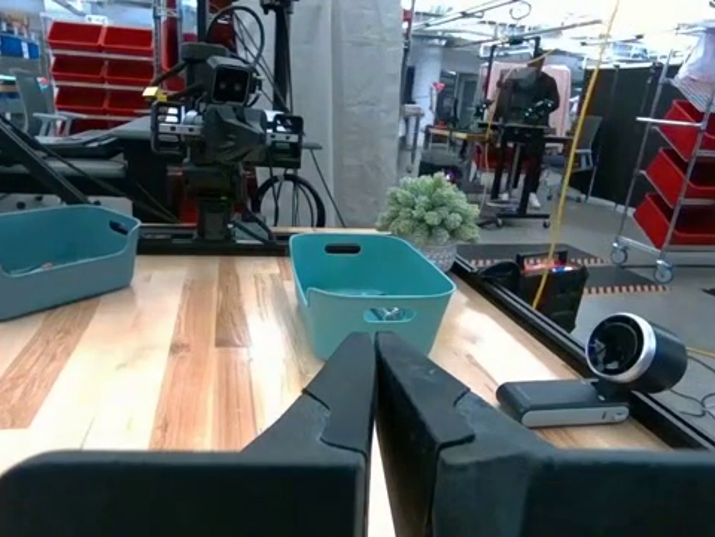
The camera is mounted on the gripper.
Input: I need to know which is nearer the camera, the surface at (3, 54) or the surface at (693, 388). Return JSON.
Output: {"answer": "surface at (693, 388)"}
Input: Work out how far the surface at (693, 388) is from the surface at (696, 44). In feet, please. Return JSON.
Output: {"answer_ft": 8.1}
Input: how much farther is the surface at (627, 33) compared to the surface at (696, 44)
In feet, please. Return JSON.
Output: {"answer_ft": 2.9}
Input: Based on this photo, what's the distance between the surface at (553, 316) and the surface at (490, 206) (feet)? Return JSON.
Output: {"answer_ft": 8.9}
